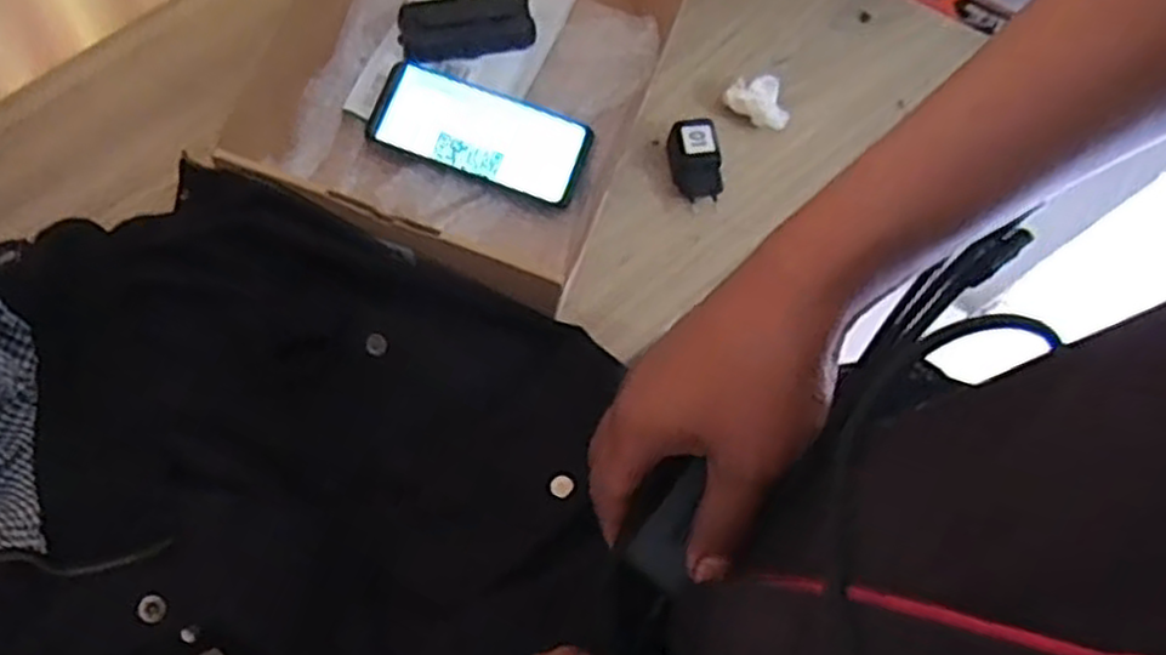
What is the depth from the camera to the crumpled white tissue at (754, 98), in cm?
71.8
